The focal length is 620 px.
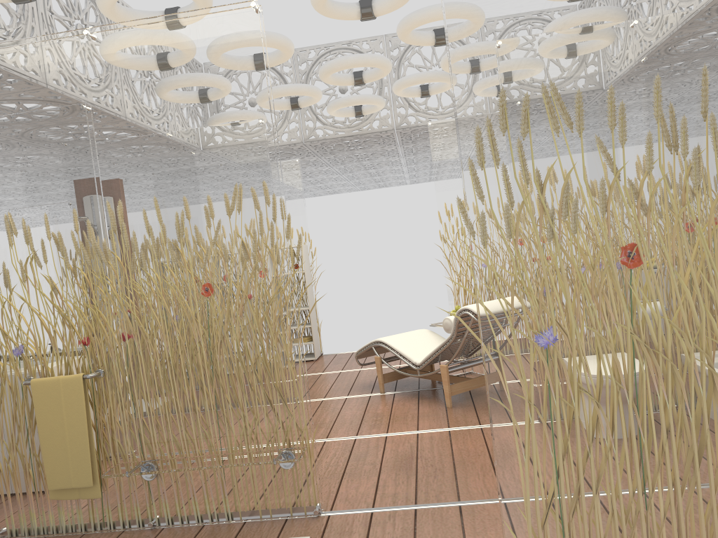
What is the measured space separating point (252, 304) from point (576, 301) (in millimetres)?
1797

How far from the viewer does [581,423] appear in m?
1.76

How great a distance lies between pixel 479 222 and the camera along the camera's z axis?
177 cm

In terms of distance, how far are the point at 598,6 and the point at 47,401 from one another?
9.93ft

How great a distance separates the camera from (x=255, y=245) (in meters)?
3.12

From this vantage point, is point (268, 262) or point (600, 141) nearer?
point (600, 141)

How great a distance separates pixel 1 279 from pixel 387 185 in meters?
12.1

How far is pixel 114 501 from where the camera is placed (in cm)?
325

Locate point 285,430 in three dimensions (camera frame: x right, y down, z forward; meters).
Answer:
(-0.37, 0.82, 3.14)

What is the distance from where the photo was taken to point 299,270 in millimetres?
8182

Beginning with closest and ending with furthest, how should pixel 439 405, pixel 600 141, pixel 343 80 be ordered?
1. pixel 600 141
2. pixel 439 405
3. pixel 343 80

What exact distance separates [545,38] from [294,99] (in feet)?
18.1

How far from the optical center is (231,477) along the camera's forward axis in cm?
318

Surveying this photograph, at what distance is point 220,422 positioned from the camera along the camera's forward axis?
3.17 m

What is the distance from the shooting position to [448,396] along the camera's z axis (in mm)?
4896

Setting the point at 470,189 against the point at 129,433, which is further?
the point at 129,433

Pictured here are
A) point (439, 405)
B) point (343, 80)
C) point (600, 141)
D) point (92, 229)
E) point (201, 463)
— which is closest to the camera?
point (600, 141)

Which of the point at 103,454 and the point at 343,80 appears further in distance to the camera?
the point at 343,80

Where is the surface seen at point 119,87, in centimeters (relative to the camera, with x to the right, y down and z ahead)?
(-122, -92, 316)

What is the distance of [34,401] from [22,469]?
0.42m

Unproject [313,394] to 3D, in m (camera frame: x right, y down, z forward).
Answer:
(-0.44, 1.21, 5.95)

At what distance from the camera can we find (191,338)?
3171 mm

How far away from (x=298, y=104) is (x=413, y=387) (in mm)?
3396
